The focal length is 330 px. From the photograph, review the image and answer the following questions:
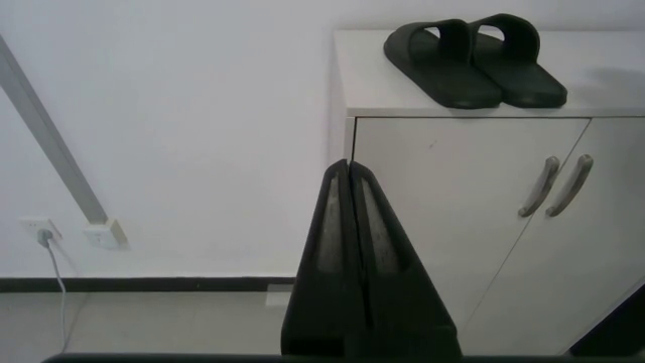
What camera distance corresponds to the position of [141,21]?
19.03 inches

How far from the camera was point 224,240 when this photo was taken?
0.78m

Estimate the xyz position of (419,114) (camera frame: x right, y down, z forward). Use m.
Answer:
(0.090, -0.063, 0.290)

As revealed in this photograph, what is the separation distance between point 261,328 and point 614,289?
0.72m

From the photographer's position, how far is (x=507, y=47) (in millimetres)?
376

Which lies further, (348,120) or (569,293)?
(569,293)

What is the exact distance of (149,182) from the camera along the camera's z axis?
0.66 m

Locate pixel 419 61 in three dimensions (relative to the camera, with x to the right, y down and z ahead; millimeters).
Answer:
(105, -130, 339)

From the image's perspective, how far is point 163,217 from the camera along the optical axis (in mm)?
725

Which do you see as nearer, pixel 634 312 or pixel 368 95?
pixel 368 95

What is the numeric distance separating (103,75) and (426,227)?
21.58 inches

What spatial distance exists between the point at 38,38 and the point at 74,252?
0.52 metres

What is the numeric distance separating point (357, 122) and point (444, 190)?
0.13 metres

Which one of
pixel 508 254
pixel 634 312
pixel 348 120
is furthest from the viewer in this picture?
pixel 634 312

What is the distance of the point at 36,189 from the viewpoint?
670mm

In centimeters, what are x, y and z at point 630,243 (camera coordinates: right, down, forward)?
(42.2, 7.9, 43.2)

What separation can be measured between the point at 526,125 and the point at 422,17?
275 mm

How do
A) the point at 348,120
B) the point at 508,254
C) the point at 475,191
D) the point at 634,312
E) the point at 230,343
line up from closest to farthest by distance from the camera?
the point at 348,120 → the point at 475,191 → the point at 508,254 → the point at 634,312 → the point at 230,343

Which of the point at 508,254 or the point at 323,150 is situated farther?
the point at 323,150

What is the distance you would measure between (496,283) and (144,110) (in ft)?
2.09

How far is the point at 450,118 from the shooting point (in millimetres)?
295

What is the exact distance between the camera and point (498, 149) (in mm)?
321

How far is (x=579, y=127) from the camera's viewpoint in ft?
1.02
